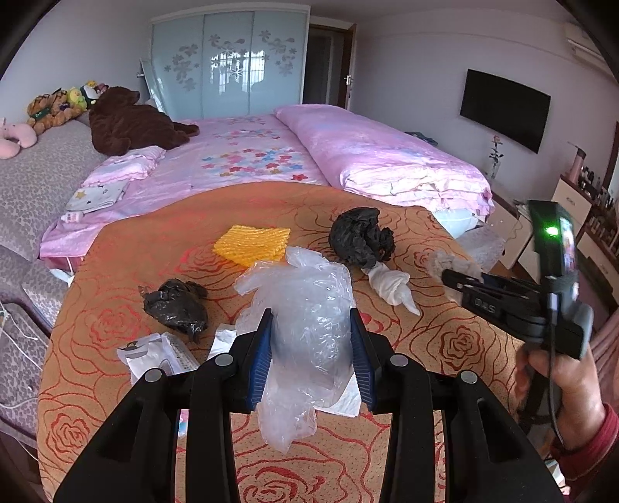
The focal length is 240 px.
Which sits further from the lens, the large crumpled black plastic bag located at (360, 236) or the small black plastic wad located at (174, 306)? large crumpled black plastic bag
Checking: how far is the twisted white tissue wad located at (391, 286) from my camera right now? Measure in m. 0.234
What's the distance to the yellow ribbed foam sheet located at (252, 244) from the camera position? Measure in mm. 268
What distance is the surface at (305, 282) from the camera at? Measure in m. 0.117
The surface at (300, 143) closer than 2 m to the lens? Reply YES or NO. YES
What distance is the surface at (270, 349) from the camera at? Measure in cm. 10.5
